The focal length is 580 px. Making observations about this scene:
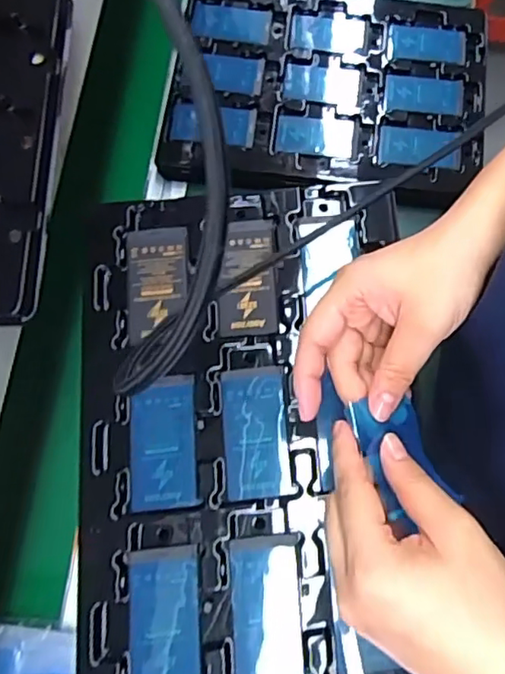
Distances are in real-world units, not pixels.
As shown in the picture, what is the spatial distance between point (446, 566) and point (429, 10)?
0.57 m

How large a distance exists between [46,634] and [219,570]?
0.760 feet

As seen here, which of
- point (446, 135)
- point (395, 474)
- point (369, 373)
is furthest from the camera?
point (446, 135)

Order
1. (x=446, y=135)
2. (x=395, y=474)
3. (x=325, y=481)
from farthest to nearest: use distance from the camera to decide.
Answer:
1. (x=446, y=135)
2. (x=325, y=481)
3. (x=395, y=474)

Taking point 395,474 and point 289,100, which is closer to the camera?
point 395,474

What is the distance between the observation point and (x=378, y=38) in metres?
0.57

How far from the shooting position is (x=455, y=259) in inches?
11.45

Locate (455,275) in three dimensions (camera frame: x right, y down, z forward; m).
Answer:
(0.107, -0.032, 0.290)

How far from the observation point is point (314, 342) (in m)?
0.30

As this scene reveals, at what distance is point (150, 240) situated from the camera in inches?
16.93

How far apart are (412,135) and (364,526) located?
42.2cm

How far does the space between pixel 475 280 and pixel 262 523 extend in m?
0.21

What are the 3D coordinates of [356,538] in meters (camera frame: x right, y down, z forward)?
(0.048, 0.087, 0.264)

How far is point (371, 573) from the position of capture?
25.2 centimetres

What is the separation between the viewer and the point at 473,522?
10.39 inches

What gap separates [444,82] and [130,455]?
0.46 metres

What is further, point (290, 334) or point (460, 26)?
point (460, 26)

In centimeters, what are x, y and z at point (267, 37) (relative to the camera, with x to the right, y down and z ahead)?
(1.7, -31.7, 58.5)

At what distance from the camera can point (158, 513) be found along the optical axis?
398 millimetres

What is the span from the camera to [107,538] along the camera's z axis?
0.40 metres

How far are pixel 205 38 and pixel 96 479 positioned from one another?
0.45 meters

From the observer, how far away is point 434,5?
590mm
